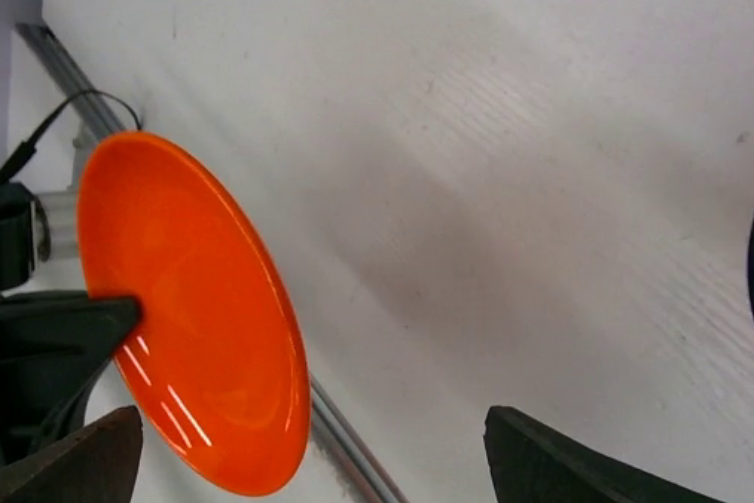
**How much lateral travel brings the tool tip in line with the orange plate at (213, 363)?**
4.1 centimetres left

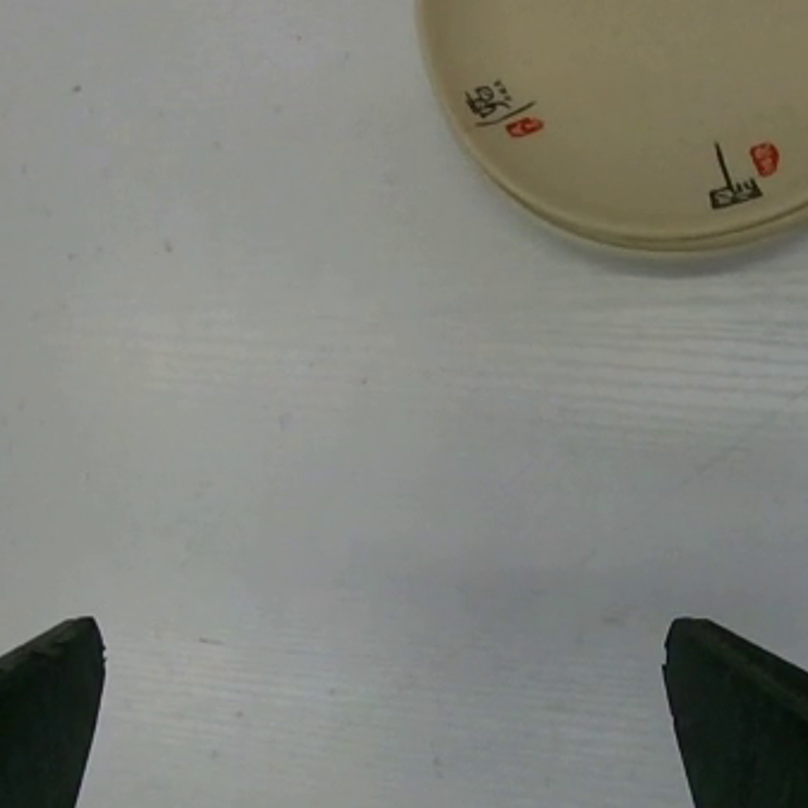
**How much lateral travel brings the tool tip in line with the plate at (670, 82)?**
8.6 centimetres right

